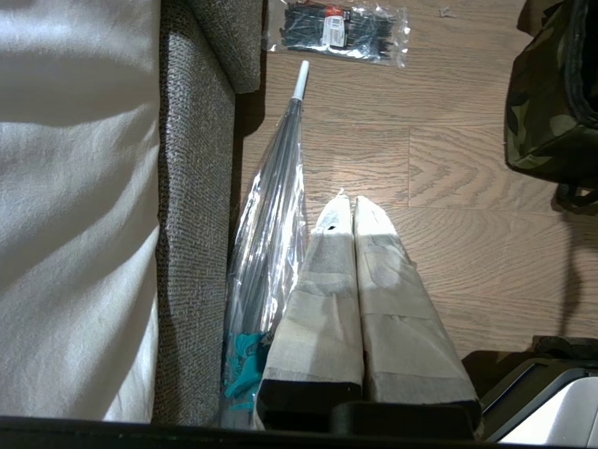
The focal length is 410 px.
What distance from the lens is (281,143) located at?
624 mm

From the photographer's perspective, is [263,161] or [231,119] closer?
[231,119]

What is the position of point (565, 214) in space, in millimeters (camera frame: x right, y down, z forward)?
(418, -16, 616)

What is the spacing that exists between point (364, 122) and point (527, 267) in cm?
34.1

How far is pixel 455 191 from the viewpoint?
0.629 metres

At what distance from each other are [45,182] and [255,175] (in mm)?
467

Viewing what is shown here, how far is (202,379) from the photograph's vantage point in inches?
16.06

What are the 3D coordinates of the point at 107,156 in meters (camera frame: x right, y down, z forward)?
(-0.108, -0.038, 0.232)

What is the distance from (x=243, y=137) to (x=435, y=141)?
31.0cm

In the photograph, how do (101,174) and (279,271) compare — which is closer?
(101,174)

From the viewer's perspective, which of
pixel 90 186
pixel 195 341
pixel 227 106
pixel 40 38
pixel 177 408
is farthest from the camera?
pixel 227 106

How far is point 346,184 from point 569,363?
0.380 metres

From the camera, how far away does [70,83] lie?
7.76 inches

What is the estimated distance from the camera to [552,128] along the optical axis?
49.8 centimetres

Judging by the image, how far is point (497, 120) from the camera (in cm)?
64.1

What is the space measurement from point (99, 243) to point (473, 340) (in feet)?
1.818

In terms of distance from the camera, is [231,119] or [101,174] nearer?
[101,174]

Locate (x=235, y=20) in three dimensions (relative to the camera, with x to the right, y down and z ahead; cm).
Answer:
(-6.1, -19.4, 38.9)

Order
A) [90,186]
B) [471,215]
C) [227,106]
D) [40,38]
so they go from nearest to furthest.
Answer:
[40,38]
[90,186]
[227,106]
[471,215]

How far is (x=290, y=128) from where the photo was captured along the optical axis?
62.7 cm

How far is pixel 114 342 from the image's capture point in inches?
9.28

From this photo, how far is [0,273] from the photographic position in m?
0.161

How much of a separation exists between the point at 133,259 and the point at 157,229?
4.2cm
